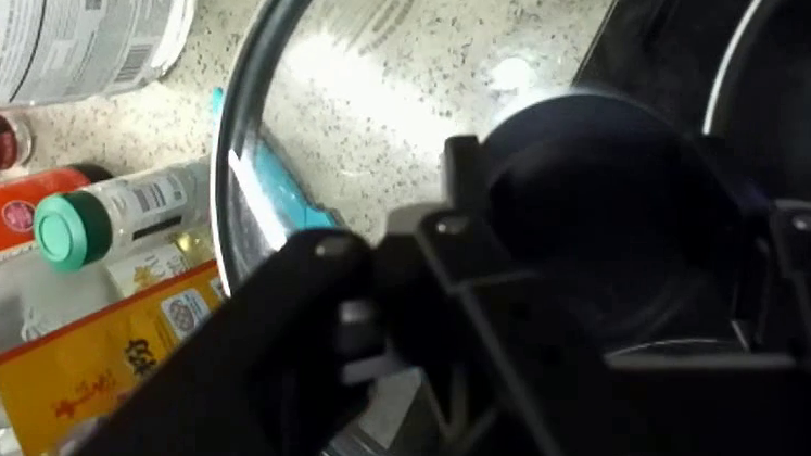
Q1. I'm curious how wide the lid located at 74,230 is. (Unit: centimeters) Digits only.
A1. 4.0

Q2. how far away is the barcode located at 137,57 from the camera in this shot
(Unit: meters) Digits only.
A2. 0.475

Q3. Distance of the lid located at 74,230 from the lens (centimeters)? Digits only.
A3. 40.5

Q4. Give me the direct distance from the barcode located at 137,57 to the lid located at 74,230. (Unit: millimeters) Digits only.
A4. 117

